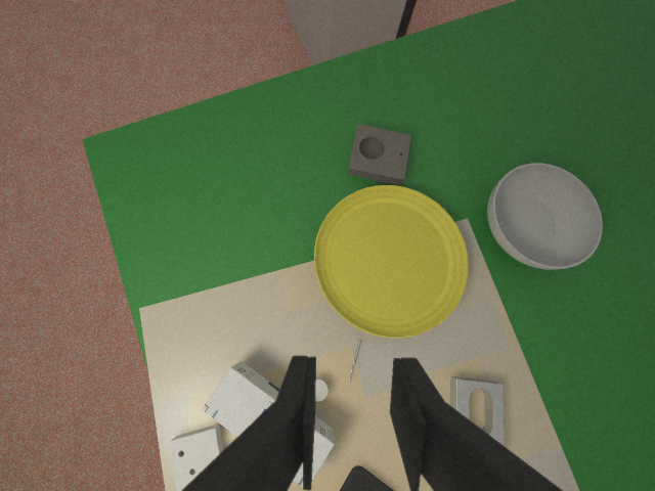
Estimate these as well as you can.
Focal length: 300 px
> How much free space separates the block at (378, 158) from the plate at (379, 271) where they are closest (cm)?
roughly 1 centimetre
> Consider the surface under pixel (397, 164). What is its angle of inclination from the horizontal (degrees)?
roughly 0 degrees
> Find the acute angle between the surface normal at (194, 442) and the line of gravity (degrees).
roughly 0 degrees
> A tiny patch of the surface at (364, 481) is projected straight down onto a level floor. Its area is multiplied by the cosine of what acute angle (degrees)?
roughly 1 degree
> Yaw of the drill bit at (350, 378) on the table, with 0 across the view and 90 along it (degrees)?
roughly 73 degrees
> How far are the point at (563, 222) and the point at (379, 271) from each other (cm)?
roughly 27 centimetres
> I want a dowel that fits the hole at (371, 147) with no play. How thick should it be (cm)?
roughly 4 centimetres
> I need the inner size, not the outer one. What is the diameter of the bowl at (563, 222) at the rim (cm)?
roughly 14 centimetres
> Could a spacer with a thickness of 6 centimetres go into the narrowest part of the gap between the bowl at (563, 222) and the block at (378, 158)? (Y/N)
Y
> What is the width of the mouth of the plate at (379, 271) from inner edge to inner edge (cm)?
roughly 20 centimetres
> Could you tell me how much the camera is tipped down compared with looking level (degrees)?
roughly 76 degrees
